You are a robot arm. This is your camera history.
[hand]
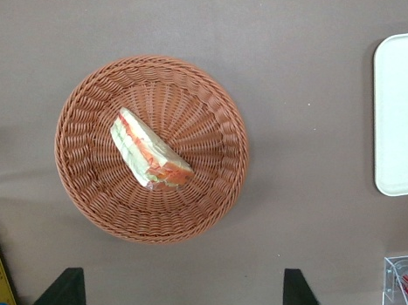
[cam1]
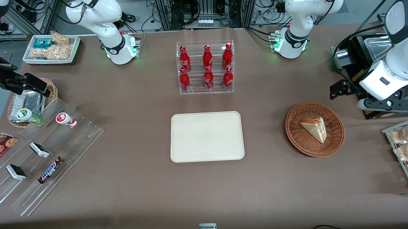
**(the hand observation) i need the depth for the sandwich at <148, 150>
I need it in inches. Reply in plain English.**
The sandwich at <148, 150> sits about 18.1 in away.

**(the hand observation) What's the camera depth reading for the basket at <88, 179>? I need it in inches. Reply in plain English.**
I'd estimate 21.9 in.

